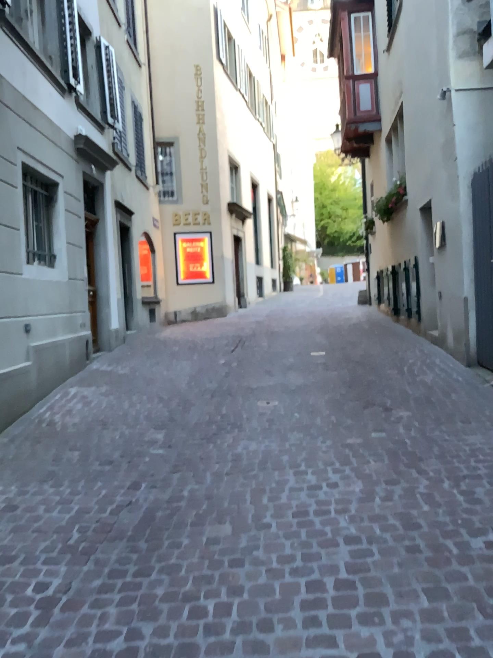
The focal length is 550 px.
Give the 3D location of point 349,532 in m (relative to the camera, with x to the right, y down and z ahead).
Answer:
(0.48, 0.97, 2.55)

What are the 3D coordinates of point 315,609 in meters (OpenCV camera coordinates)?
(0.26, 1.05, 2.01)

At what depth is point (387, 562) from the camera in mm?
2266

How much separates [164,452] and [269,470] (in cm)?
90

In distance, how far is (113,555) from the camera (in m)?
2.56

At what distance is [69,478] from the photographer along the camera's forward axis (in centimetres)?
352

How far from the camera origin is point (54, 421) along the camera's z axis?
4.81m

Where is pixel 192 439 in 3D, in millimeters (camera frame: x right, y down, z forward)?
(-405, 902, 4230)

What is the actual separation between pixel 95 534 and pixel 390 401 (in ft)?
9.54

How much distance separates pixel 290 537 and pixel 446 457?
4.36 ft

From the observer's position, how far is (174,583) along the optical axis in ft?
7.48

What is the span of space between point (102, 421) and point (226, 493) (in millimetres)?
1984

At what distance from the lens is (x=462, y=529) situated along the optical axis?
8.14ft

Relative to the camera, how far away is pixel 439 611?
6.35ft

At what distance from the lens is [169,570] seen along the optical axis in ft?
7.82

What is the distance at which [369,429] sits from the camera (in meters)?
4.08
